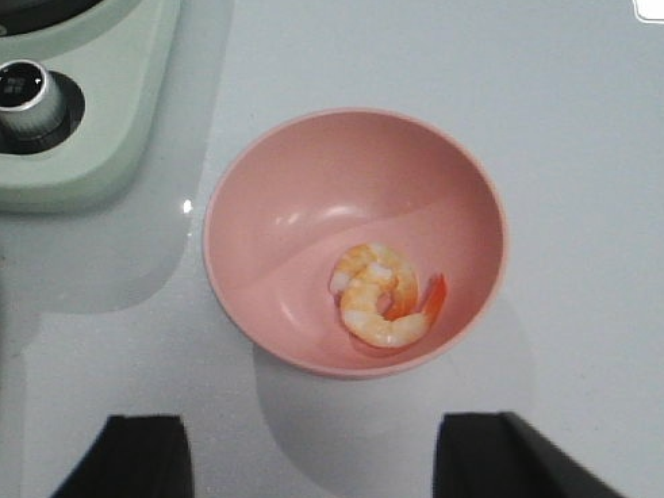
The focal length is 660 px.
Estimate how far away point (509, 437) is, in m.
0.10
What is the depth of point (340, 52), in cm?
42.1
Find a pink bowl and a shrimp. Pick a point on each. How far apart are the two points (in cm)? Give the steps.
Pink bowl: at (273, 191), depth ≈ 33.9 cm
Shrimp: at (383, 295), depth ≈ 33.3 cm
Difference across the image ≈ 7.6 cm
Depth difference = 33.9 − 33.3 = 0.6 cm
Straight-line distance = √(difference across the image² + depth difference²) = √(7.6² + 0.6²) = 7.6 cm
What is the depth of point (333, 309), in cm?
33.8
